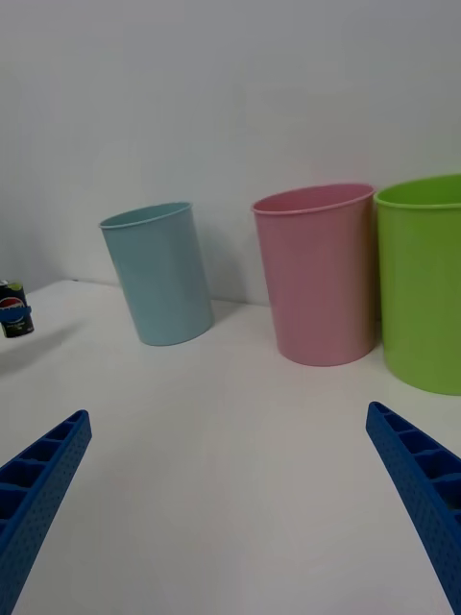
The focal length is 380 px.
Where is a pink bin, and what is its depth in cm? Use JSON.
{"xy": [317, 274], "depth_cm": 44.7}
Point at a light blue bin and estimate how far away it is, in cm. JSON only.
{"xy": [160, 274], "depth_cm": 59.4}
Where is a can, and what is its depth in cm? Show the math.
Location: (14, 309)
Edge pixels: (17, 282), (17, 337)
Span in pixels = 337 − 282 = 55 px
Actual span ≈ 11.0 cm
Distance from the camera = focal length × actual span ÷ span in pixels = 380 × 11.0 ÷ 55 = 76.0 cm
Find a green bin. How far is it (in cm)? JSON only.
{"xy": [423, 283], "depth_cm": 37.2}
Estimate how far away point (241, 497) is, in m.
0.365
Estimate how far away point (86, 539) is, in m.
0.358
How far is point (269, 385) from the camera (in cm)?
50.8
